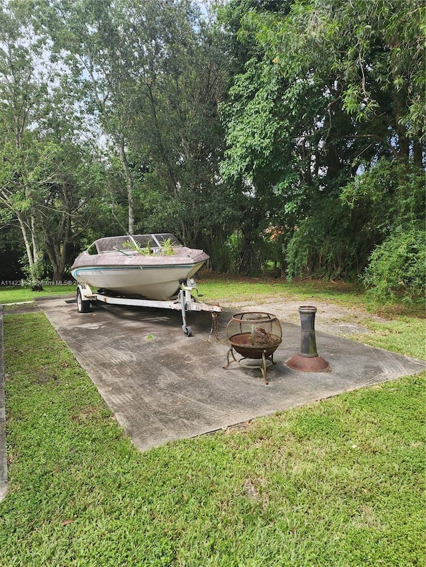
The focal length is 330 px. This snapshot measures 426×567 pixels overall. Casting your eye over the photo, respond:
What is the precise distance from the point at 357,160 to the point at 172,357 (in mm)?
6672

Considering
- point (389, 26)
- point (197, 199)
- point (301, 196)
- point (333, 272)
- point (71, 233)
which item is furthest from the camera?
point (71, 233)

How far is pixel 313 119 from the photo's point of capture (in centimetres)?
800

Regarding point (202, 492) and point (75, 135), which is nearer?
point (202, 492)

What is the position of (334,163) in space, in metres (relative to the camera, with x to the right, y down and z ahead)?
(3.68, -3.65, 9.89)

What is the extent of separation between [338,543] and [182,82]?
13.5 m

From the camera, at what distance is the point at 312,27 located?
5.52m

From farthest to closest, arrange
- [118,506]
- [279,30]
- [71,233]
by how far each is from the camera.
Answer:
1. [71,233]
2. [279,30]
3. [118,506]

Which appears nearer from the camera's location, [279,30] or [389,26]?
[389,26]

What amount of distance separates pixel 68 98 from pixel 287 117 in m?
8.97

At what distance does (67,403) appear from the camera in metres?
2.64

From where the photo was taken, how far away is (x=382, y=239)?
8.60m

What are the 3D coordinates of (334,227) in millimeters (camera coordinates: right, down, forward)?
(3221, -1483, 8664)

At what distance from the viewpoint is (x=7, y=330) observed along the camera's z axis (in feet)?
17.0

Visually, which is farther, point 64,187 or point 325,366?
point 64,187

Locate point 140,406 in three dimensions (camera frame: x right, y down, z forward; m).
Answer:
(-0.57, 0.97, 2.57)

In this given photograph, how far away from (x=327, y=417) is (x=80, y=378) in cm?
226

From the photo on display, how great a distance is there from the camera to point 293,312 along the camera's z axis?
248 inches

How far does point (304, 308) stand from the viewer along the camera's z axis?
10.7ft

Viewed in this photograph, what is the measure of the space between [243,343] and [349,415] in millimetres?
1161

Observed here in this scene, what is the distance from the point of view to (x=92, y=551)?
4.47 ft

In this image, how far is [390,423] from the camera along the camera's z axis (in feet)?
7.25

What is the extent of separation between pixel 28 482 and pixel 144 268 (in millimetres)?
3408
